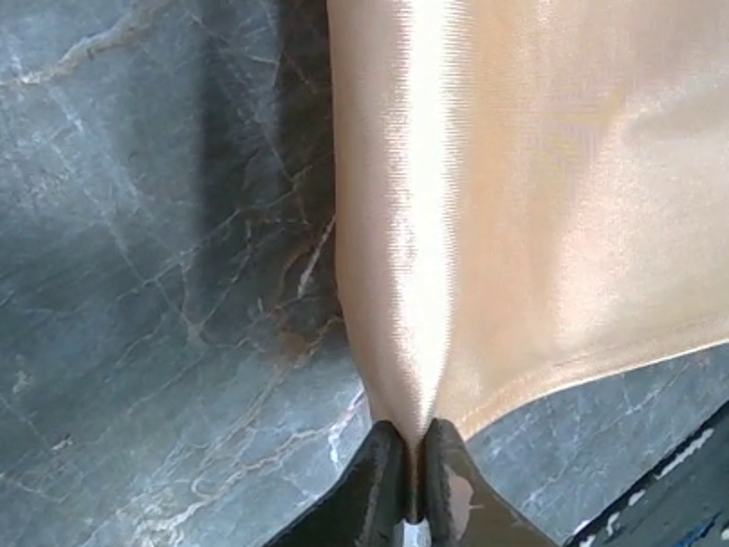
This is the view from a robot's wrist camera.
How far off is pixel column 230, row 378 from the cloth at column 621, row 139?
About 11.7 cm.
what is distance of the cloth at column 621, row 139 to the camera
Somewhere near 20.1 cm.
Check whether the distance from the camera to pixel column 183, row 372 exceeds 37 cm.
no
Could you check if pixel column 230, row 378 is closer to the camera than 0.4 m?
yes
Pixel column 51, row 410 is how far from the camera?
Somewhere near 13.6 cm.
